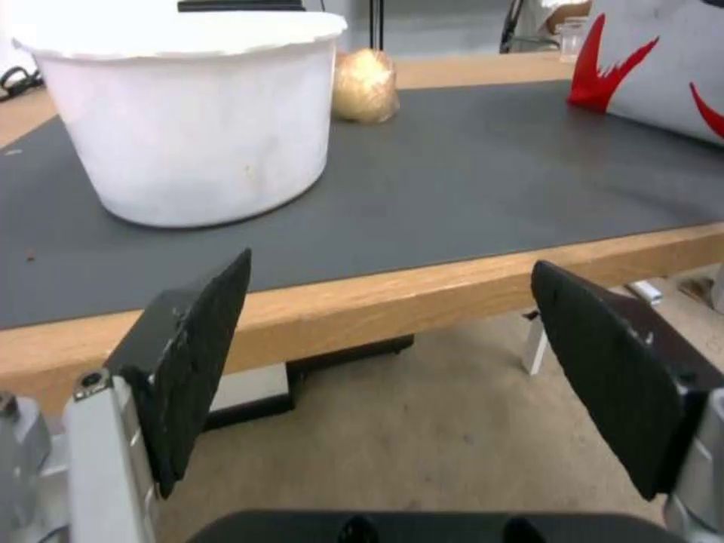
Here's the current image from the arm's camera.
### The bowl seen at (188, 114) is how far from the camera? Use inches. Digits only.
9

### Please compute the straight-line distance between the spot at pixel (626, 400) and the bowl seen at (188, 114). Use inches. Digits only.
9

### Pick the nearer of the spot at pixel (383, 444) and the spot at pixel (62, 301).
spot at pixel (62, 301)

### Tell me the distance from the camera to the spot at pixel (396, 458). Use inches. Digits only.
40

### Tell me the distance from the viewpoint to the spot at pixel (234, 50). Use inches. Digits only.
8

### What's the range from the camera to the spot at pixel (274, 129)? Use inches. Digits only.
10

